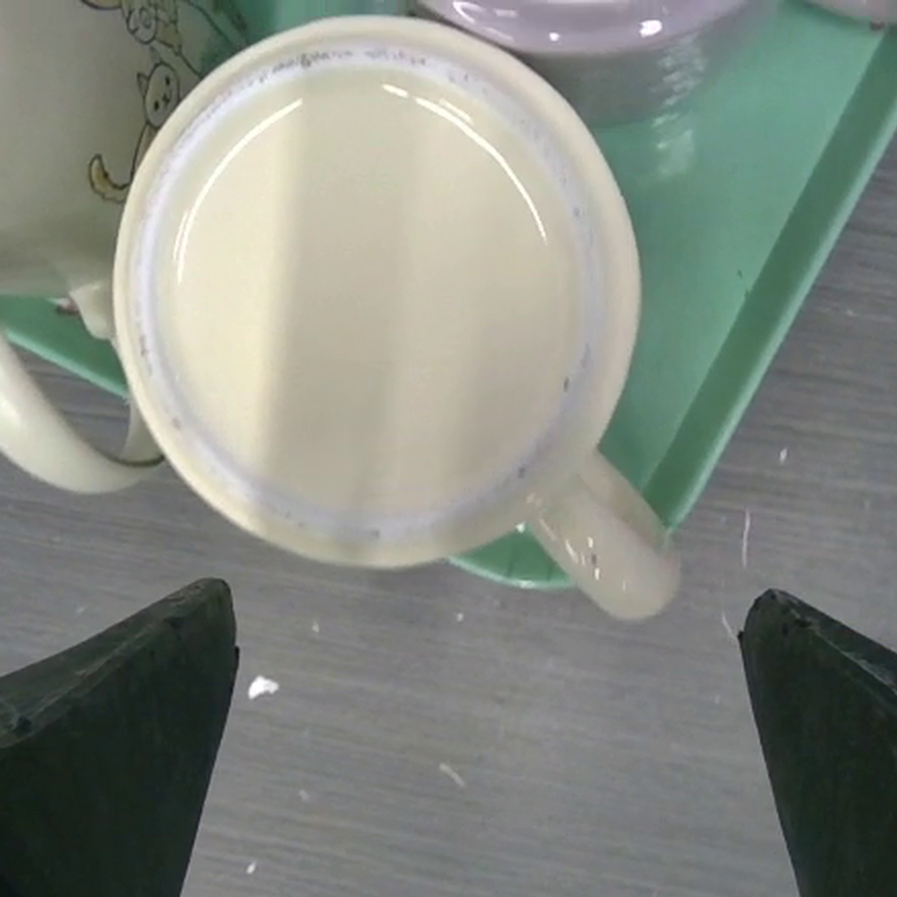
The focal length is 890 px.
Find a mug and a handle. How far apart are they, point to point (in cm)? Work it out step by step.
Mug: pixel (379, 270), depth ≈ 16.2 cm
Handle: pixel (595, 526), depth ≈ 17.6 cm
Offset across the image ≈ 6.2 cm
Depth offset = 17.6 - 16.2 = 1.4 cm
Distance = √(offset across the image² + depth offset²) = √(6.2² + 1.4²) = 6.4 cm
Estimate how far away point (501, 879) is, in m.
0.28
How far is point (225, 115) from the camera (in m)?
0.16
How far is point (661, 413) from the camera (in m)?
0.24
